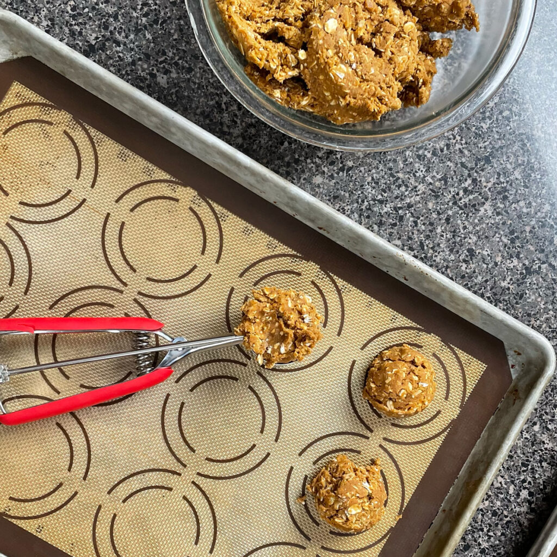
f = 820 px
The estimate for the length of the spring on scoop at <143, 358> is 0.022 m.
A grasp on the spring on scoop at <143, 358> requires a jaw opening of about 0.010 m.
The width across the cookie dough ball at <279, 326> works out to 0.041 m.
